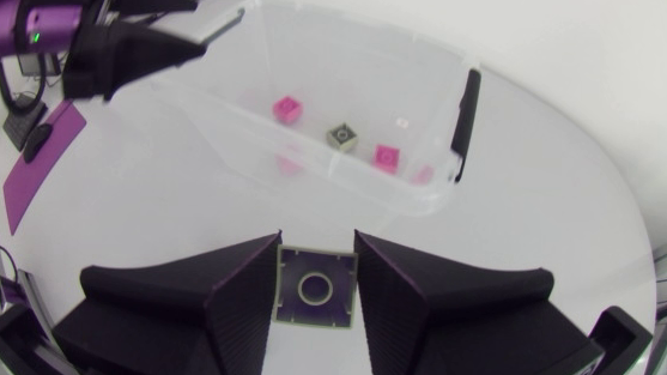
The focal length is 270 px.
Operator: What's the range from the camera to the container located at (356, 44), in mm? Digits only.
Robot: 275
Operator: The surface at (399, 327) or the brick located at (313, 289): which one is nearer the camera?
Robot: surface at (399, 327)
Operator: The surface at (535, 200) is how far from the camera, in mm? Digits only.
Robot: 340
